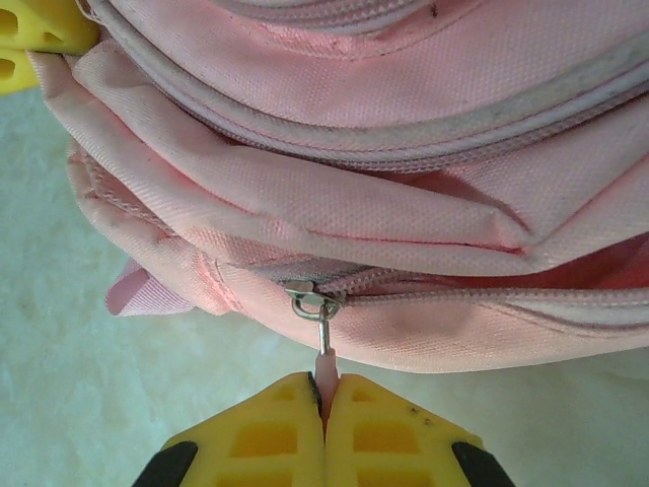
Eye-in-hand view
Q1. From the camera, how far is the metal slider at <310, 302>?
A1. 10.0 centimetres

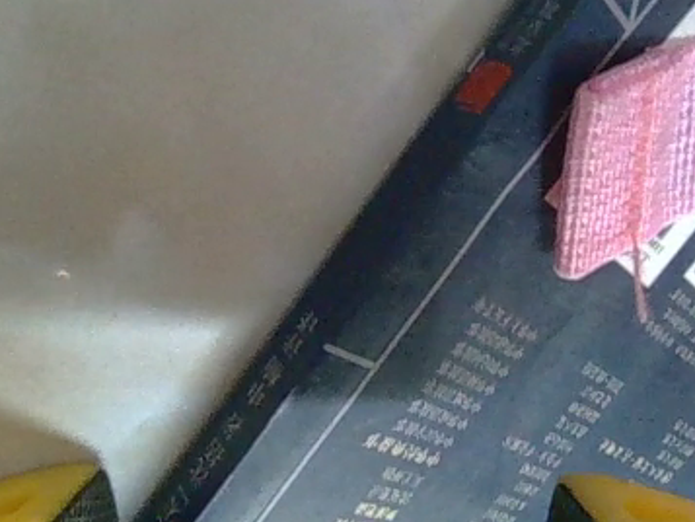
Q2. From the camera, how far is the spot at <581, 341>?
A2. 11.1 centimetres

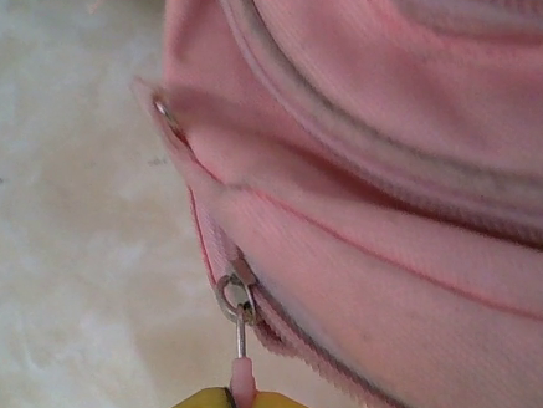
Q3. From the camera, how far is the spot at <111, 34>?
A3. 20.4 centimetres

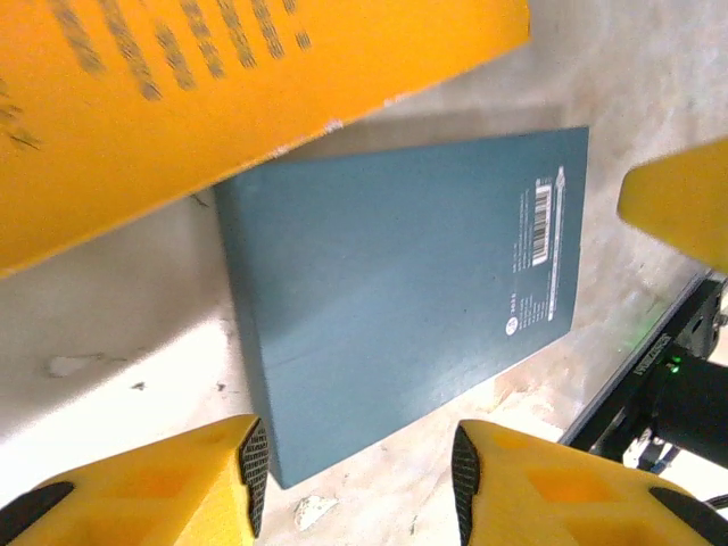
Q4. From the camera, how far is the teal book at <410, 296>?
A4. 14.3 centimetres

